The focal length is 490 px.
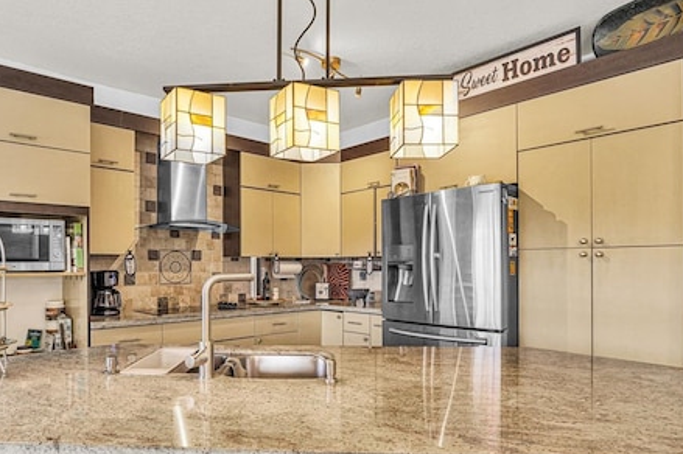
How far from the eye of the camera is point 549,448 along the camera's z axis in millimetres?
963

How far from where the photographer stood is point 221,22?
9.11 feet

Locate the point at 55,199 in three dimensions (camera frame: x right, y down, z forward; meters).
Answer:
(-1.77, -0.17, 2.85)

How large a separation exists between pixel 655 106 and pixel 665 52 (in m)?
0.26

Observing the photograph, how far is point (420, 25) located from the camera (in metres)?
2.94

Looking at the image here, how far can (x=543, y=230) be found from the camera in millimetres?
3076

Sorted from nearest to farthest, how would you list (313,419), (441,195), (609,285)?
(313,419) < (609,285) < (441,195)

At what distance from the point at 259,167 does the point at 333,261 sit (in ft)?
4.13

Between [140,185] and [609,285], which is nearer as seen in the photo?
[609,285]

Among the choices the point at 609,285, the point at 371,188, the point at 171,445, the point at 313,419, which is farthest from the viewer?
the point at 371,188

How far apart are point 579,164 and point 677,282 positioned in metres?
0.79

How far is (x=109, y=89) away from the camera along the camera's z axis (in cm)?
363

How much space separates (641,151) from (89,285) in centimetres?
328

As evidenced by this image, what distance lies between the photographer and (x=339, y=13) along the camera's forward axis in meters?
2.74

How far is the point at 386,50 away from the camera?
3216 millimetres

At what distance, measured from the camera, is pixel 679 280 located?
2.55 m

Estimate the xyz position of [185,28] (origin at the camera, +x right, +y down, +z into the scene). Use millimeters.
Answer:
(-912, -1146, 2815)

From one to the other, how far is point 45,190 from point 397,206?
7.77 feet

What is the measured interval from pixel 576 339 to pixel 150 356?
2353mm

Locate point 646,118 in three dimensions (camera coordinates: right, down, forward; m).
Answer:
(1.53, -0.54, 2.70)

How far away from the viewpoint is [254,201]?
4.29m

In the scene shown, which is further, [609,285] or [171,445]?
[609,285]
